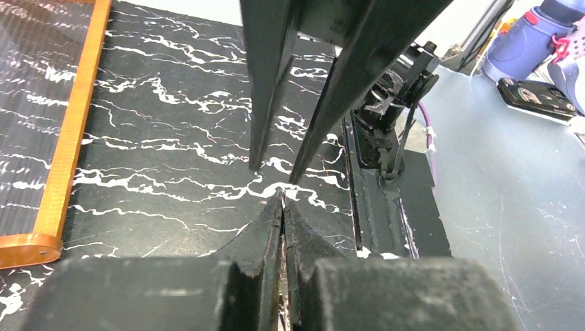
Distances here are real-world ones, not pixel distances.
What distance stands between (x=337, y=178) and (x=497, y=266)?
8.95 inches

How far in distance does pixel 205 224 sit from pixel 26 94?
297mm

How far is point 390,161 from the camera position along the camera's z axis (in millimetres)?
429

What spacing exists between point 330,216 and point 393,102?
0.607ft

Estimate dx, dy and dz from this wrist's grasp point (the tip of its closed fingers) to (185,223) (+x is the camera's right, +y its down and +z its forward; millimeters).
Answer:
(-107, 41, 171)

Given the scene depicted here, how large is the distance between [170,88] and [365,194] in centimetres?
32.0

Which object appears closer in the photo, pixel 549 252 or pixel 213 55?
pixel 549 252

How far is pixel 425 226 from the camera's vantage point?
0.383m

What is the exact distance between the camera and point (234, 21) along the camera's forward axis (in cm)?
59.3

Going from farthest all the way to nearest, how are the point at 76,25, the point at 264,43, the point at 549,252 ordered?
the point at 76,25, the point at 549,252, the point at 264,43

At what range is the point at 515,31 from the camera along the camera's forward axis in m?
0.617

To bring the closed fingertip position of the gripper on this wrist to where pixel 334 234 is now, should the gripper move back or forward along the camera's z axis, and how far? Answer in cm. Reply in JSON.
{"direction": "forward", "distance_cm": 20.0}

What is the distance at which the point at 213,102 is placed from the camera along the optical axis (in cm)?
44.1

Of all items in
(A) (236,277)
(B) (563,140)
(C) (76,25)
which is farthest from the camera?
(B) (563,140)

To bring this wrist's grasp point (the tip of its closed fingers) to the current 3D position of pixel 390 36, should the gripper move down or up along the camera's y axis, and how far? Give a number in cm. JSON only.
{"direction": "up", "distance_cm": 6.1}

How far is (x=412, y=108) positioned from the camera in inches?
15.58

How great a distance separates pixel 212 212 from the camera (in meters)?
0.335

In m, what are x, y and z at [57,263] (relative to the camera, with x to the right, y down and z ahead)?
(-0.211, 0.088, 0.271)

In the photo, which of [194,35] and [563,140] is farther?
[563,140]

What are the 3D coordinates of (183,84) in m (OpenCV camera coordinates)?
(-0.158, -0.127, 0.451)

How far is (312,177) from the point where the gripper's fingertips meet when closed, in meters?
0.248

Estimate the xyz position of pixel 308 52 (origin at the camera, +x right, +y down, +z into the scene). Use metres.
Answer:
(0.041, -0.228, 0.582)

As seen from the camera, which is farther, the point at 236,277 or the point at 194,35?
the point at 194,35

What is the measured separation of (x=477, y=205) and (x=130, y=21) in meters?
0.639

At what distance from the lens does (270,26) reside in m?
0.103

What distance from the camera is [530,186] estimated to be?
0.478 meters
